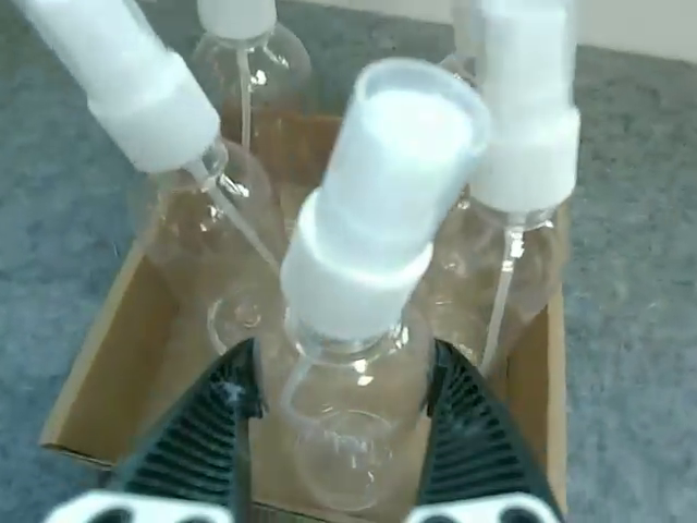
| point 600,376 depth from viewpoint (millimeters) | 198 |
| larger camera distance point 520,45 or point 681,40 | point 681,40 |
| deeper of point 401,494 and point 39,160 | point 39,160 |
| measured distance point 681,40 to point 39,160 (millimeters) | 365 |
